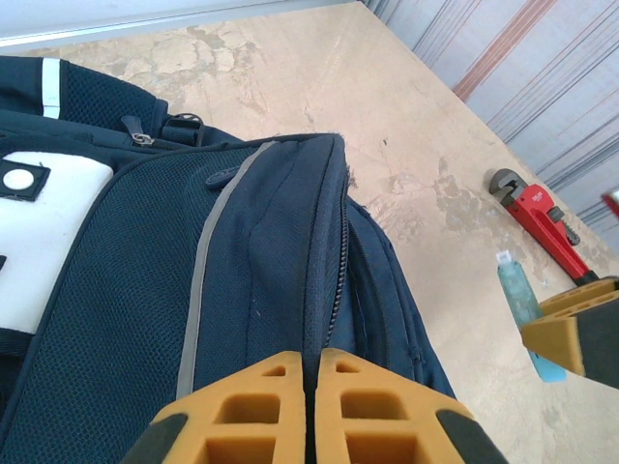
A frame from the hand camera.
Give me the depth of the red metal pipe wrench located at x=538, y=214. (in centimetres) 49.2 cm
hey which is further back, the spot at pixel x=564, y=178 or the spot at pixel x=532, y=227 The spot at pixel x=564, y=178
Please report the distance between the lens and the spot at pixel x=349, y=121. (in centimetres) 47.5 cm
Any idea how far the spot at pixel x=382, y=140 is from the red metal pipe wrench located at x=538, y=214? (in centimetres) 22.7 cm
How far is the spot at pixel x=532, y=227 away from the spot at pixel x=320, y=360? (in centimetres) 50.0 cm
The spot at pixel x=382, y=140 or the spot at pixel x=320, y=360: which one is farther away from the camera? The spot at pixel x=382, y=140
